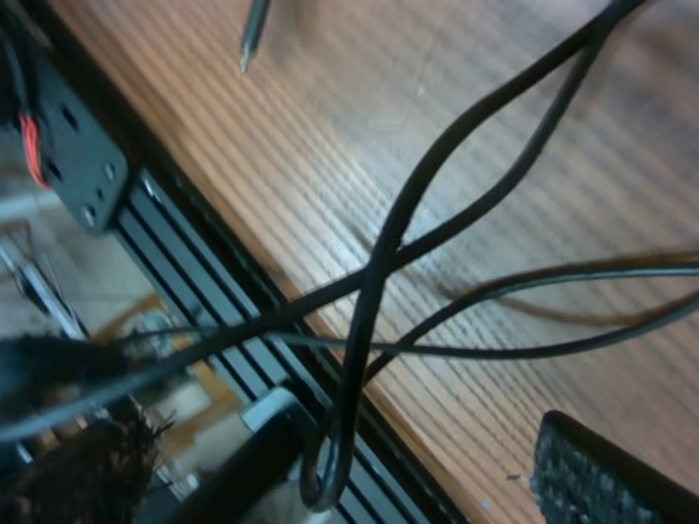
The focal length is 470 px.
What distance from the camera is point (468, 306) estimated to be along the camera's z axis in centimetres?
19.3

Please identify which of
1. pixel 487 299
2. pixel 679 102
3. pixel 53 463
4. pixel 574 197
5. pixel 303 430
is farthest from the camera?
pixel 303 430

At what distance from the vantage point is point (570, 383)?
182 mm

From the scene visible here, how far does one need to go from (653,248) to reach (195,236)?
0.20 meters

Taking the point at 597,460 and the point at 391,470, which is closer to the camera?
the point at 597,460

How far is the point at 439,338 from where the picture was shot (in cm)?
20.7

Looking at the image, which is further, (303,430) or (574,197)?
(303,430)

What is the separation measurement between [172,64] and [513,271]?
0.19 m

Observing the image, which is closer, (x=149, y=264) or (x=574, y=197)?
(x=574, y=197)

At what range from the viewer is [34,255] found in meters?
1.97

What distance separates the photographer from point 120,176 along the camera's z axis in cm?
24.4

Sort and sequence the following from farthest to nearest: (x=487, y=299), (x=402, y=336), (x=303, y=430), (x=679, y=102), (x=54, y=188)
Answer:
(x=54, y=188)
(x=303, y=430)
(x=402, y=336)
(x=487, y=299)
(x=679, y=102)

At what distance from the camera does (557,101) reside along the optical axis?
149mm

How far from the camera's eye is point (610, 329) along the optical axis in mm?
167

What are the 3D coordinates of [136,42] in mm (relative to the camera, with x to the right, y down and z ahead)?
(-110, -114, 242)

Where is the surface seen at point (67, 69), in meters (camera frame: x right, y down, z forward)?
(-0.147, -0.101, 0.244)

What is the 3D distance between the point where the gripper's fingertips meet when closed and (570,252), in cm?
11.1

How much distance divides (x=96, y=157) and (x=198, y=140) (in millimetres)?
56

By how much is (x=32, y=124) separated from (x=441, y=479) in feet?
0.93

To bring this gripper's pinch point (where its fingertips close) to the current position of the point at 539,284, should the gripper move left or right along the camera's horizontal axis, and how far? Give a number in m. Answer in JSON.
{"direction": "right", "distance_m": 0.070}

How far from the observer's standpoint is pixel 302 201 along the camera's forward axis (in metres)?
0.22

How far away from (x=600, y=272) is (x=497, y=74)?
76 millimetres

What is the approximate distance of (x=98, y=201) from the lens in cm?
25.8

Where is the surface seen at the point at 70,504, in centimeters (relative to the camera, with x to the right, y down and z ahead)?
(-3.8, 3.3, 6.5)

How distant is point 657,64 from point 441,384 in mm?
146

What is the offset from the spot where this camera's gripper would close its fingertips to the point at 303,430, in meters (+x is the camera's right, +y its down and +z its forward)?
(-0.023, 0.053, 0.150)

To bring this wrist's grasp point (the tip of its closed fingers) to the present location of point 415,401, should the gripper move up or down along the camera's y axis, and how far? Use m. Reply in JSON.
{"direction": "down", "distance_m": 0.032}
